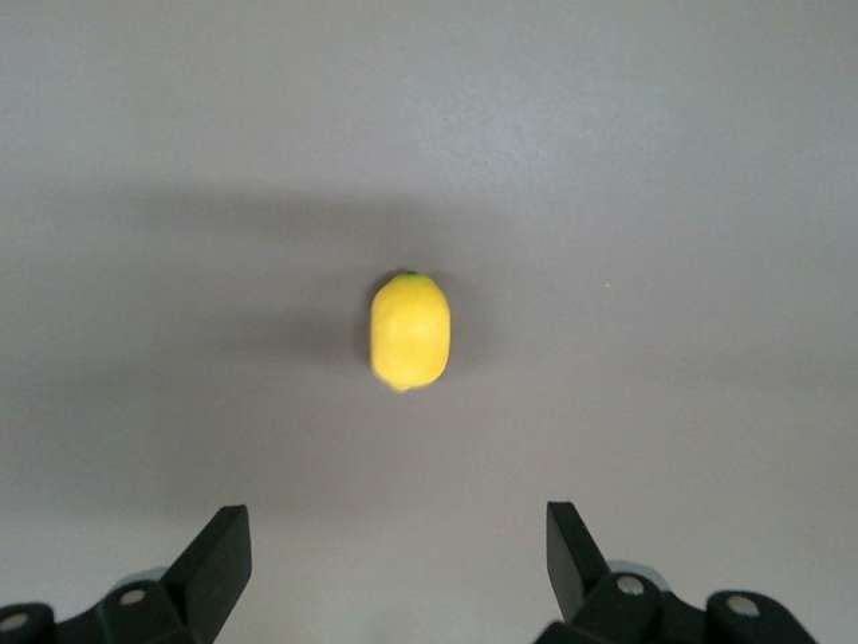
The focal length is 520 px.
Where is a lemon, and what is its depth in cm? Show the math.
Pixel: (412, 332)
Edge pixels: (410, 273), (410, 389)
Size in the image = 389 − 273 = 116 px
Real size ≈ 8.5 cm
Distance from the camera = focal length × real size / size in the image = 520 × 8.5 / 116 = 38.1 cm
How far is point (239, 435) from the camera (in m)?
0.440
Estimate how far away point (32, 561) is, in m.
0.473
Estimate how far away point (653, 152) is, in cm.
38.1
